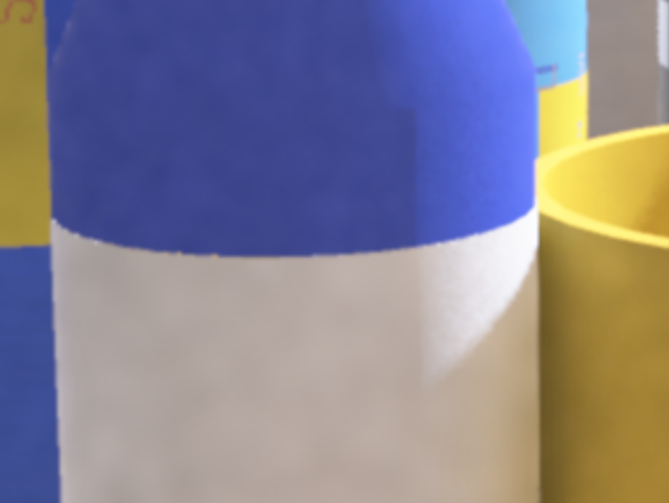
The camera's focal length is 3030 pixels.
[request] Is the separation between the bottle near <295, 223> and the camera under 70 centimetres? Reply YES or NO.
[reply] YES
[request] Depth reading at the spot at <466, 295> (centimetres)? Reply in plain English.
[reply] The camera is separated from the spot at <466, 295> by 31.1 centimetres.
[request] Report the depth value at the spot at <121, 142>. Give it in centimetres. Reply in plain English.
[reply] The distance between the lens and the spot at <121, 142> is 30.7 centimetres.
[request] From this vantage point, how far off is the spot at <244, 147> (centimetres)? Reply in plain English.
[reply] The spot at <244, 147> is at a depth of 30.1 centimetres.
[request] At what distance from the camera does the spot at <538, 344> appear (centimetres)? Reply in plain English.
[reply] In camera coordinates, the spot at <538, 344> has a depth of 33.0 centimetres.
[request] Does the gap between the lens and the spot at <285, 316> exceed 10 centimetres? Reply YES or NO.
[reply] YES
